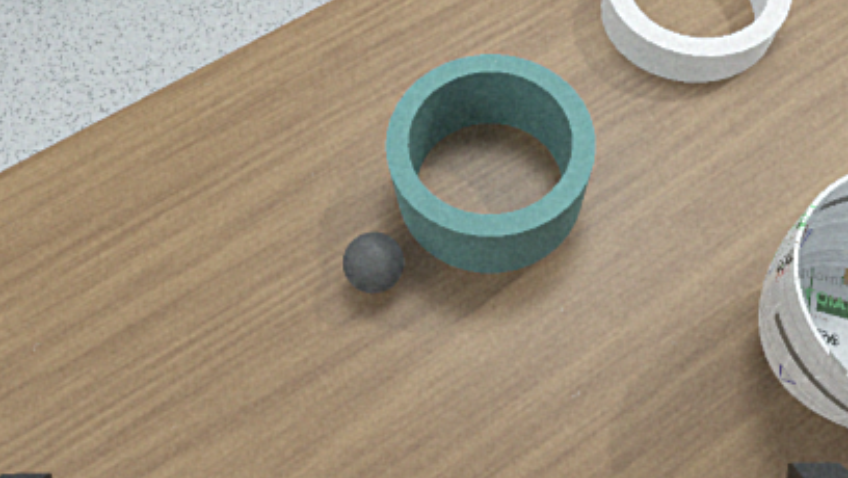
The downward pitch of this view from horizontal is 67 deg.
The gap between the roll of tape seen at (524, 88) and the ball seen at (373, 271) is 1 centimetre.
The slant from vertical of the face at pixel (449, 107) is 0 deg.
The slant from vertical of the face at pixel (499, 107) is 0 deg.
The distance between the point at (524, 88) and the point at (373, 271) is 12 centimetres.
